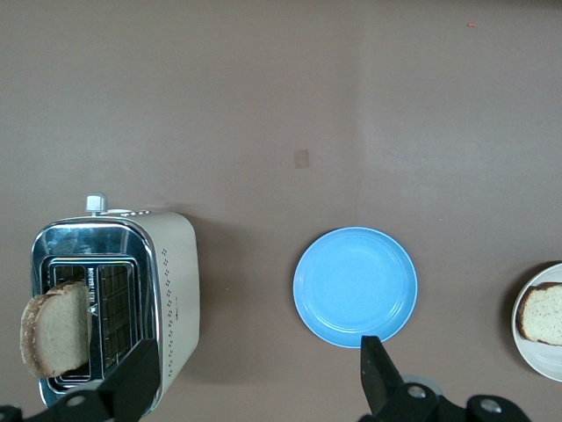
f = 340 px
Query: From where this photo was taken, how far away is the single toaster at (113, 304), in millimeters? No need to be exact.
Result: Depth: 437 mm.
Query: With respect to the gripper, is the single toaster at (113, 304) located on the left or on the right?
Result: I'd say left.
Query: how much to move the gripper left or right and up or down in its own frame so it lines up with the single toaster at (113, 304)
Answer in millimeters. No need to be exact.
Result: The gripper should go 210 mm left and 78 mm down.
